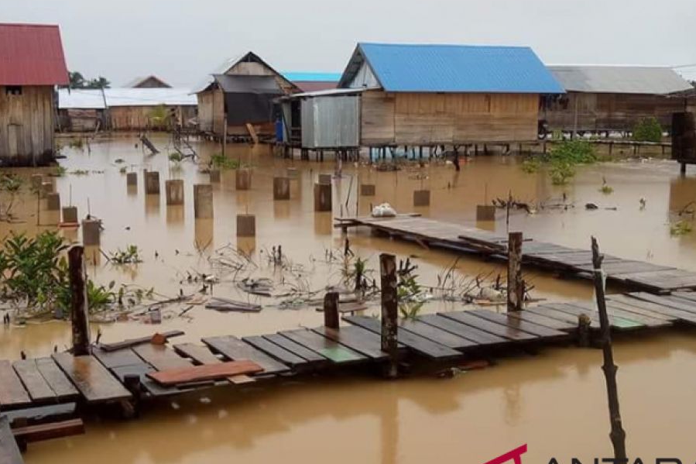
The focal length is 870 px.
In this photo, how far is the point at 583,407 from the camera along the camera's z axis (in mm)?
7057

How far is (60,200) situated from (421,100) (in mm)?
16679

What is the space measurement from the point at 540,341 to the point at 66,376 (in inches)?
169

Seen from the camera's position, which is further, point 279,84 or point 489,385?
point 279,84

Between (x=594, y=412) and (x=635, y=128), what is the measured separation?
38.6 metres

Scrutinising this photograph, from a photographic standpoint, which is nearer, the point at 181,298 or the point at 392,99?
the point at 181,298

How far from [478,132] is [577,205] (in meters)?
14.7

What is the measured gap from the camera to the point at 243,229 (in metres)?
14.9

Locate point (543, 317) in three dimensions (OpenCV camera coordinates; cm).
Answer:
(200, 87, 887)

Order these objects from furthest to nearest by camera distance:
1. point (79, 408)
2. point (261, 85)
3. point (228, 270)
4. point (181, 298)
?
point (261, 85)
point (228, 270)
point (181, 298)
point (79, 408)

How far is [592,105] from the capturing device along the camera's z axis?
44.7 meters

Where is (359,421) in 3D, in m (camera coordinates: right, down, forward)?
(0.09, 1.48, 6.83)

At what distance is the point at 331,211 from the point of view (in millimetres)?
18283

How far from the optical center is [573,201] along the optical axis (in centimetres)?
2075

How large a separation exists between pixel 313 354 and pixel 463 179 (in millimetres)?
19044

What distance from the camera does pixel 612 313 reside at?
9087mm

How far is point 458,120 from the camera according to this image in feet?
111

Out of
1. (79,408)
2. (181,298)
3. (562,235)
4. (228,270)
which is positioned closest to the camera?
(79,408)

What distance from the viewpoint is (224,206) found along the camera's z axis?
19.4 metres

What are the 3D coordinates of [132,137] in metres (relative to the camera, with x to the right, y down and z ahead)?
(-12.24, -5.38, 49.50)

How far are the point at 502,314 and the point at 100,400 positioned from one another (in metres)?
4.27

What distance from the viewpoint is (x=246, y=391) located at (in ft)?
24.3

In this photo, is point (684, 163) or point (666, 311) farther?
point (684, 163)
